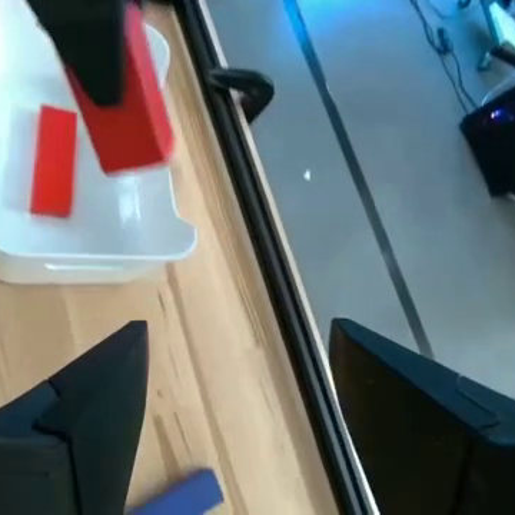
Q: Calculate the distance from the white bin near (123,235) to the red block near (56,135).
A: roughly 9.6 centimetres
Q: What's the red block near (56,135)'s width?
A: roughly 2.9 centimetres
